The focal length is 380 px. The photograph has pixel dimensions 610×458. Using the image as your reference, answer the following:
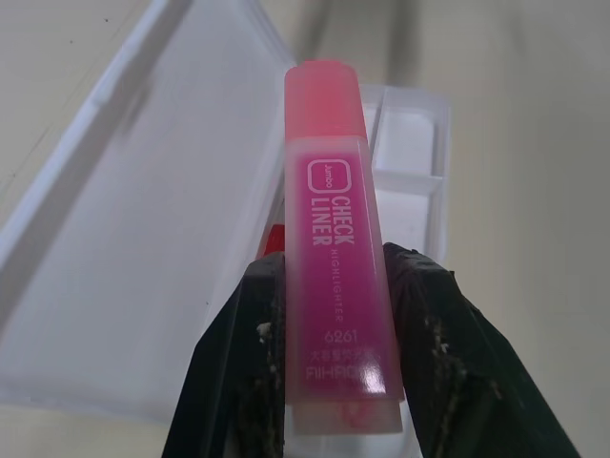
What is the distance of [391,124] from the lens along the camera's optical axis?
0.745 feet

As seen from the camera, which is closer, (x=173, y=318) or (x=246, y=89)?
(x=173, y=318)

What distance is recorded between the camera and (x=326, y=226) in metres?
0.10

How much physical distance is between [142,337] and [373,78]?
0.21m

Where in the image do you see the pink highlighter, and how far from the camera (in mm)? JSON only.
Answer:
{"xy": [337, 259], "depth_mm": 92}

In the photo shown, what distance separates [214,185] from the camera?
164 millimetres

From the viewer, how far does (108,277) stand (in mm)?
121

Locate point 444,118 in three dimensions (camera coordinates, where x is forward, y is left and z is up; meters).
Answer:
(0.227, -0.085, 0.070)

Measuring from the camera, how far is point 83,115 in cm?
11.0

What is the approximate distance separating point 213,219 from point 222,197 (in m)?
0.01

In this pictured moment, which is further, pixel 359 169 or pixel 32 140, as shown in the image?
pixel 32 140

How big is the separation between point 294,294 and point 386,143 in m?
0.16

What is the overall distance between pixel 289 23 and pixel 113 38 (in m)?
0.14

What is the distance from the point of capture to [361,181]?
103mm

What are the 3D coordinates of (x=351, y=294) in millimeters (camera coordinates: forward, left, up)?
(87, -11, -14)

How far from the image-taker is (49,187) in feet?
0.34

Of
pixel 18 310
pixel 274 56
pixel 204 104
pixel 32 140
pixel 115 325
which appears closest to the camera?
pixel 18 310

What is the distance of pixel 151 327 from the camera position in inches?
5.37
